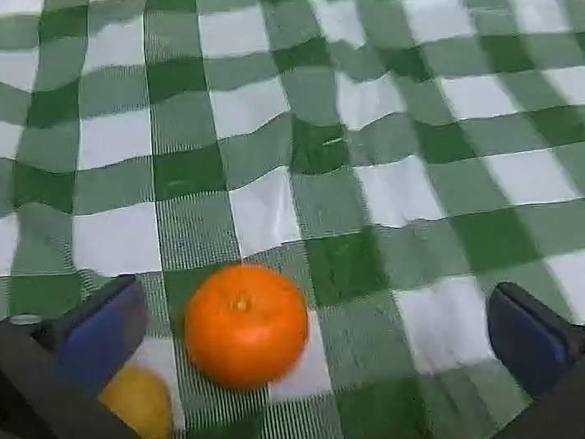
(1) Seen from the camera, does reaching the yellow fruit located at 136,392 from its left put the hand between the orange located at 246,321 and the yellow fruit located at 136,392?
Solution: no
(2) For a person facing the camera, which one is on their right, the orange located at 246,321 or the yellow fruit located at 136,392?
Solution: the yellow fruit
